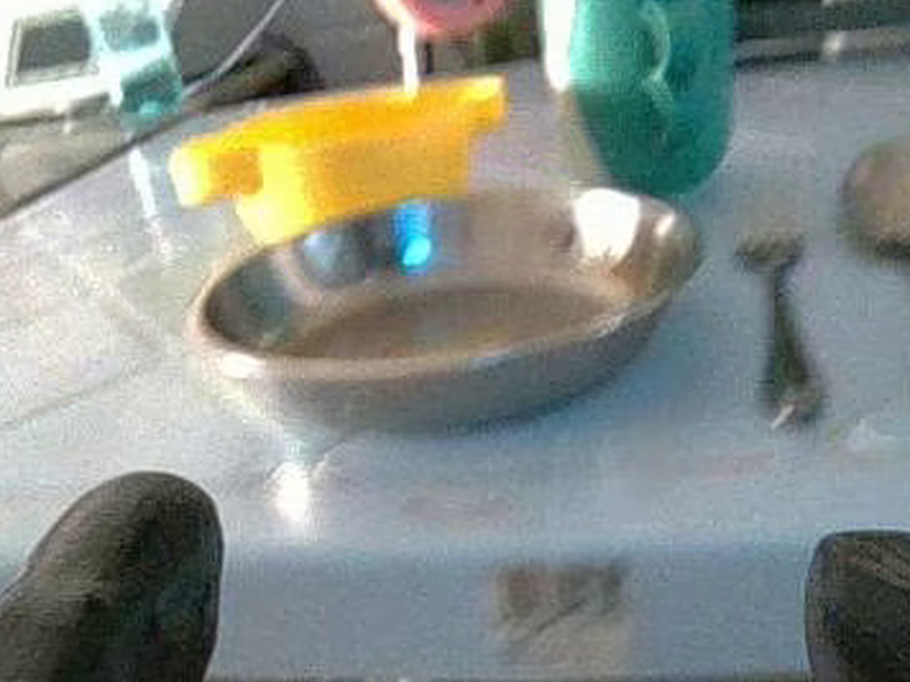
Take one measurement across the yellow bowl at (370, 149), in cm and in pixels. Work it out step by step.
Real size ~ 14.4 cm
Edge pixels: (183, 199), (504, 114)
Size in pixels = sqrt((504 - 183)**2 + (199 - 114)**2) = 332 px
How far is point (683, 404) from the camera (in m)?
0.295
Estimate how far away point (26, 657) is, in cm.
6.9
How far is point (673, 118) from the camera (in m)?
0.432
